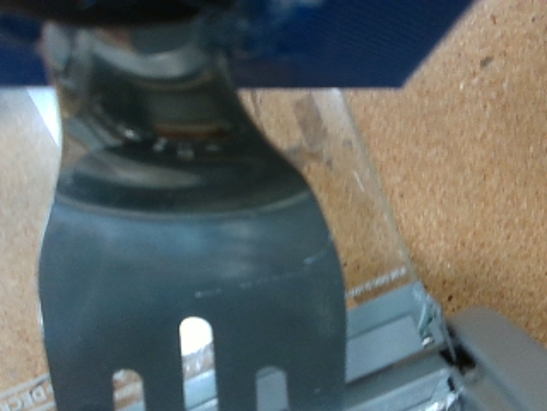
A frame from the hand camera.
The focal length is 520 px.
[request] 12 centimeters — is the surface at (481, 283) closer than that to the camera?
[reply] No
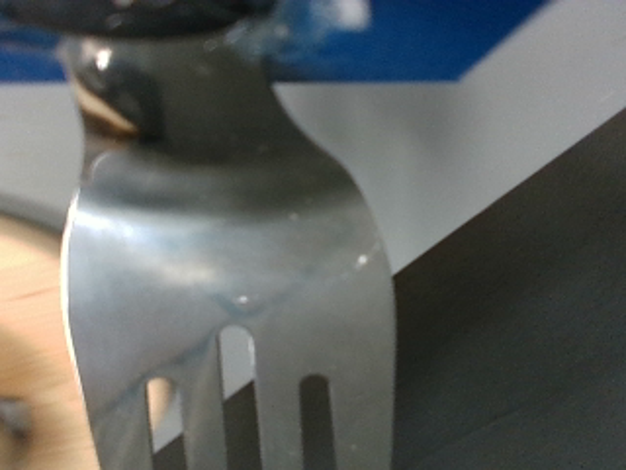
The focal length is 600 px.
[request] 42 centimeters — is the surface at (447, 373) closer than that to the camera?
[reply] Yes
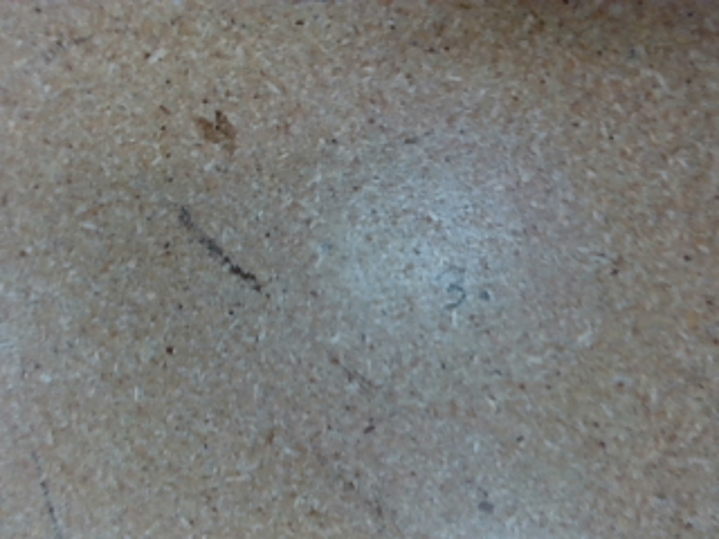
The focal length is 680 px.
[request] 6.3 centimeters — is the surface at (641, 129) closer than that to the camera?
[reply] No
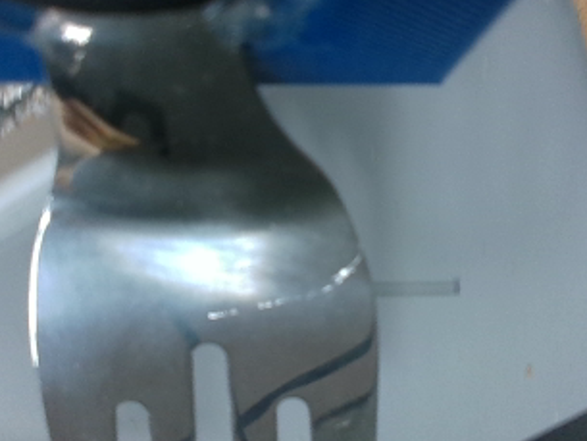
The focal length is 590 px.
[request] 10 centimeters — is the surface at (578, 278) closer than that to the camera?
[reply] No
